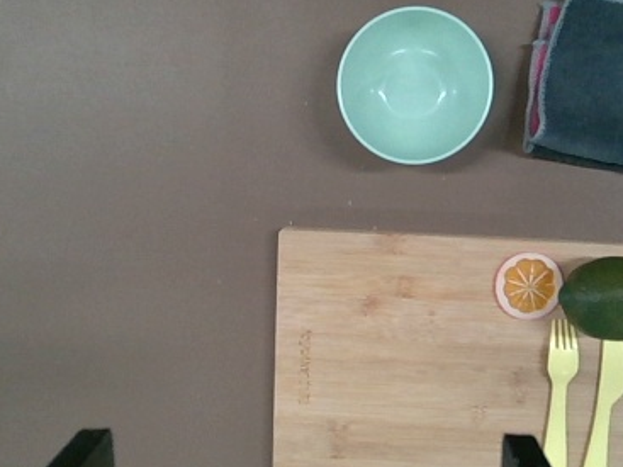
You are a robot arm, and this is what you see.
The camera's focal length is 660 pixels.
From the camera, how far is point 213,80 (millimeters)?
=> Approximately 570 millimeters.
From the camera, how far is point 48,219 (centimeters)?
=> Approximately 60.4 centimeters.
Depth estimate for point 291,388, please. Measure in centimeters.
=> Approximately 59.0 centimeters.
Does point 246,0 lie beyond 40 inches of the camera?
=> No.
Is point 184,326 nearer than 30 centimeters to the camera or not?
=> No.
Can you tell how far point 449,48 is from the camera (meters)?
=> Approximately 0.518 meters.
